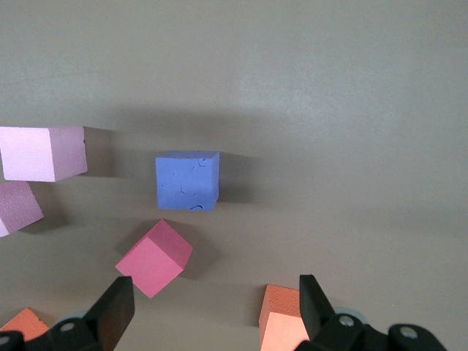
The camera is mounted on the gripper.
Input: Say whether the purple-blue block at <187, 175> is left of the gripper.
Output: Yes
Input: I need to know whether the purple block at <20, 211> is less than 10 centimeters from the hand's fingertips.
Output: No
Input: How long is a straight line from the fingertips to the orange block at <283, 332>, in centimeters? Digits only.
Output: 23.2
Input: Need the vertical delta between the gripper's pointing axis and the purple-blue block at <187, 175> in end-effector coordinates. (in centimeters) Digits only. Positive means down.
Output: -4.5
Input: Which way is the pink block at <158, 257>, left or right of the gripper jaws?
Output: left
